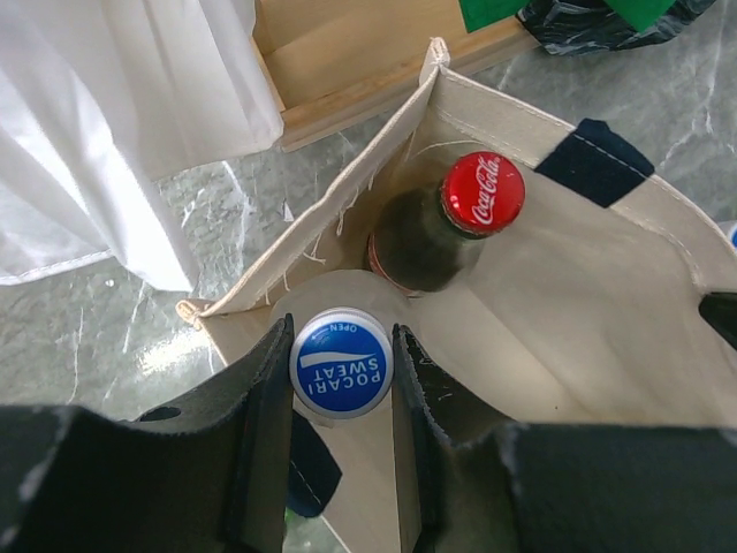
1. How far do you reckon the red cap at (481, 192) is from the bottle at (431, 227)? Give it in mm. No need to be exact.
They're about 45 millimeters apart.
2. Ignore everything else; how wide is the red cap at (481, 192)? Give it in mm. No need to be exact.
About 26 millimeters.
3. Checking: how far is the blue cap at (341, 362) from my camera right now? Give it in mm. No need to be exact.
It's about 107 millimeters away.
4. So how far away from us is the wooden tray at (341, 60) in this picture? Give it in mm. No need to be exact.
433 millimeters from the camera.
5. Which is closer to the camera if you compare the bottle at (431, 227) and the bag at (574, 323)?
The closer one is the bottle.
